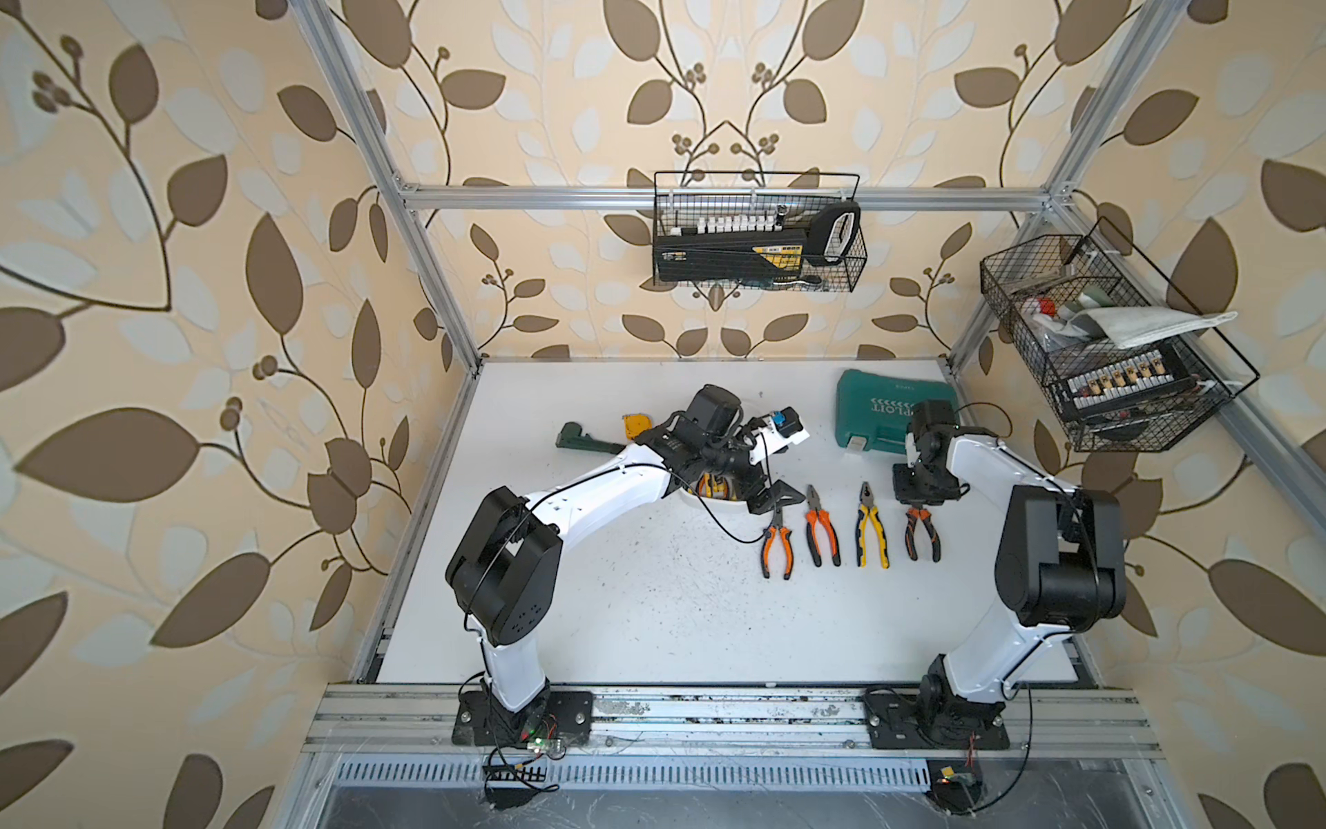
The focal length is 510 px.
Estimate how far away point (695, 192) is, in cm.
92.6
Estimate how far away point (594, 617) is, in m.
0.857
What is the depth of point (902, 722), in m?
0.746
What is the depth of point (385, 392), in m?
0.928
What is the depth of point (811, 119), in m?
0.847
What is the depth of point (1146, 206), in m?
0.768
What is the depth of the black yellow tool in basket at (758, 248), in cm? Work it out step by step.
Edges: (754, 214), (761, 282)
Physical span ≈ 11.2 cm
Apparent span = √((761 - 754)² + (282 - 214)²) = 68 px
Depth = focal length · physical span / apparent span = 510 · 11.2 / 68 = 84.0 cm
